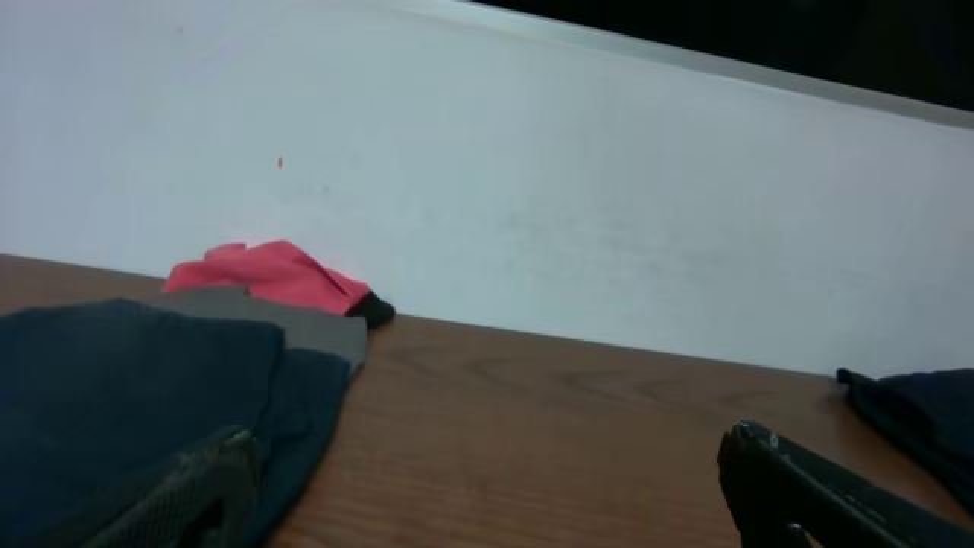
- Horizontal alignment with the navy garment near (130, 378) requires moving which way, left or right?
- Left
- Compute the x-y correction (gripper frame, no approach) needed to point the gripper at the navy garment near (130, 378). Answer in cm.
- 27.5 centimeters left, then 16.2 centimeters down
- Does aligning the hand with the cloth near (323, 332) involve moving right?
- Nope
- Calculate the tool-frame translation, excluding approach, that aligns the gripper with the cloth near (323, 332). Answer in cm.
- 17.4 centimeters left, then 20.5 centimeters down
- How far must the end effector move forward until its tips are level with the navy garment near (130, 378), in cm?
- 22.8 centimeters
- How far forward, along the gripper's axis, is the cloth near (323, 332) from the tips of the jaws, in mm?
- 360 millimeters
